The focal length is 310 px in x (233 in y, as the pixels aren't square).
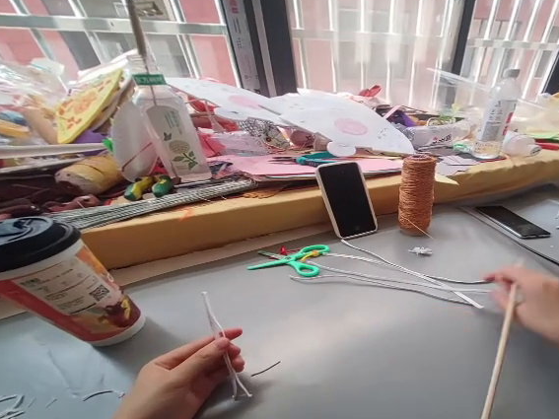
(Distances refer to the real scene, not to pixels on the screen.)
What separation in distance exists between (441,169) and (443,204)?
10.2 centimetres

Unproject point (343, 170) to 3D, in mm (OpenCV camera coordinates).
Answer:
(120, -93, 573)

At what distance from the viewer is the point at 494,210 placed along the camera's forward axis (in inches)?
26.48

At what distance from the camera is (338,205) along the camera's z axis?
1.874 feet

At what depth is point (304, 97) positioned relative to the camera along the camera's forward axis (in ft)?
2.991

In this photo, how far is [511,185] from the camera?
2.227ft

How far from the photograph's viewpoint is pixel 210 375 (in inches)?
12.39

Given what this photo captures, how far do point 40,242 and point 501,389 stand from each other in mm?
442

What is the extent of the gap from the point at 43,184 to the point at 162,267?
1.131ft

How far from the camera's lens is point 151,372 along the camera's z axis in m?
0.279

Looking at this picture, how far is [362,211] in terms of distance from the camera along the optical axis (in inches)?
22.90

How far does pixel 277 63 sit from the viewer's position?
1.117 metres

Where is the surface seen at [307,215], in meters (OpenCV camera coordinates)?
(0.057, 0.015, 0.596)

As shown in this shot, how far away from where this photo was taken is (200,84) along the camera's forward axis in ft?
2.948

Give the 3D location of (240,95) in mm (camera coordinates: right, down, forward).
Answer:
(-75, -360, 894)
